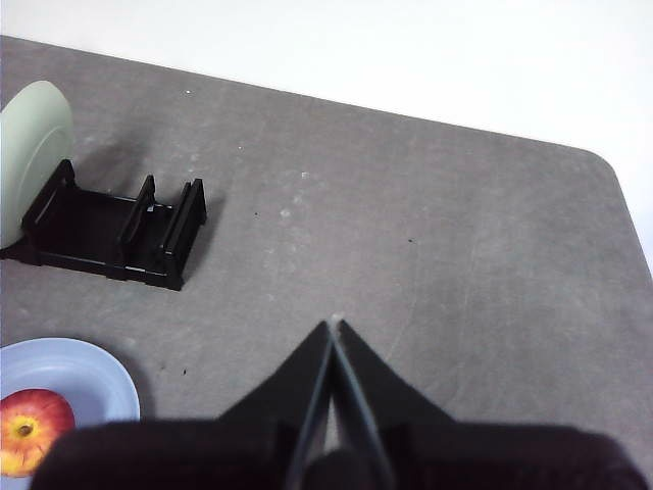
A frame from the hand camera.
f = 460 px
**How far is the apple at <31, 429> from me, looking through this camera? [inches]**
15.4in

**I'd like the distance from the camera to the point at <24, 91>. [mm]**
470mm

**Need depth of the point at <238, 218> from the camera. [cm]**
64.5cm

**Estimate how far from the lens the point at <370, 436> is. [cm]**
7.8cm

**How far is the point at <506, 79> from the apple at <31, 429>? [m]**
0.788m

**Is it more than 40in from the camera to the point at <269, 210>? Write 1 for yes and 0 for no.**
0

